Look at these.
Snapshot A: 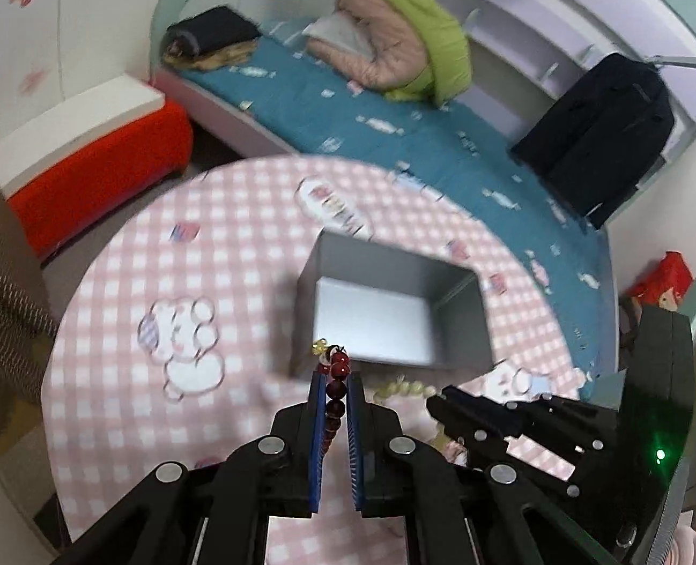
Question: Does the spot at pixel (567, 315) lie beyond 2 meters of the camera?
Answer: No

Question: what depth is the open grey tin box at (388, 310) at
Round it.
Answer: ~0.30 meters

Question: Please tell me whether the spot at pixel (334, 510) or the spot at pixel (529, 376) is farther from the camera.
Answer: The spot at pixel (529, 376)

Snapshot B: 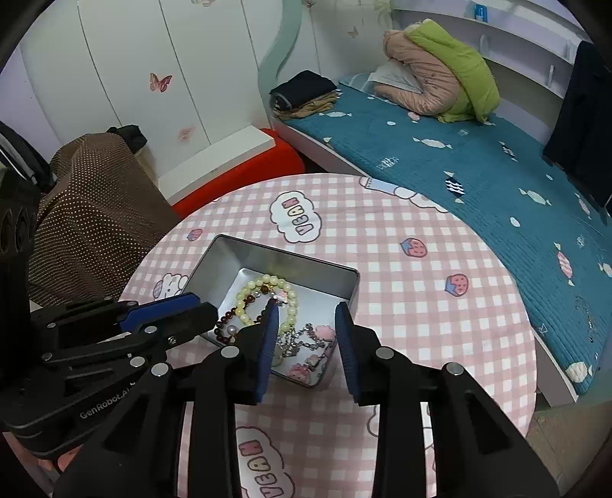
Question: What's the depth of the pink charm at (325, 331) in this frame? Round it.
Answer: ~0.22 meters

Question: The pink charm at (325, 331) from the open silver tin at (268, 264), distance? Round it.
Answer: ~0.09 meters

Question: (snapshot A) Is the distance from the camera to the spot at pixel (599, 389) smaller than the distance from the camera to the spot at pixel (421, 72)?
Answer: Yes

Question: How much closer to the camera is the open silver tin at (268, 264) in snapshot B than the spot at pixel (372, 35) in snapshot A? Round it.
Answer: 0.82 meters

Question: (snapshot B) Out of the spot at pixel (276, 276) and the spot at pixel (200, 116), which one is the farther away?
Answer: The spot at pixel (200, 116)

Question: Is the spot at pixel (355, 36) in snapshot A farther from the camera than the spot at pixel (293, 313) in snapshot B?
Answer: Yes

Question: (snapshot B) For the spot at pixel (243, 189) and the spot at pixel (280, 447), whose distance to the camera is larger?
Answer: The spot at pixel (243, 189)

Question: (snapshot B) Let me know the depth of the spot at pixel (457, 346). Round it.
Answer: ~0.18 meters

